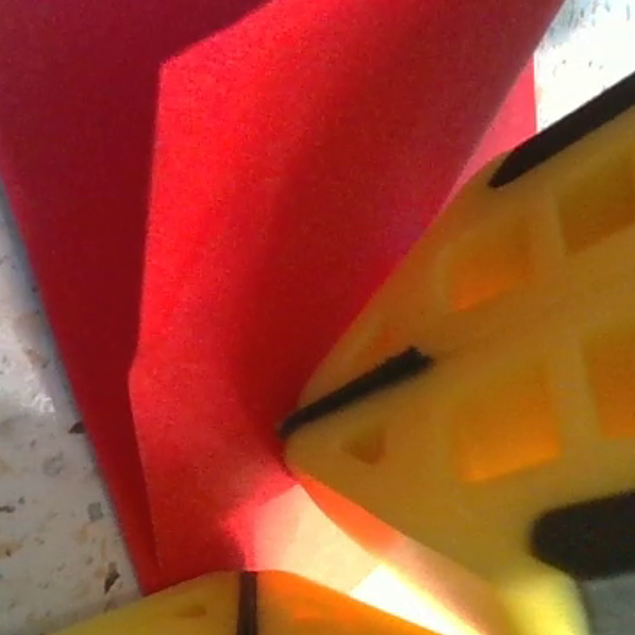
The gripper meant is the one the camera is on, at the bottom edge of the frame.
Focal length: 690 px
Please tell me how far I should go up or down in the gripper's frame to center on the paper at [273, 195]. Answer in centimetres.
It's 5 centimetres up in the gripper's frame.
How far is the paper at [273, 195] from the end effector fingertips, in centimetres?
5 centimetres away.
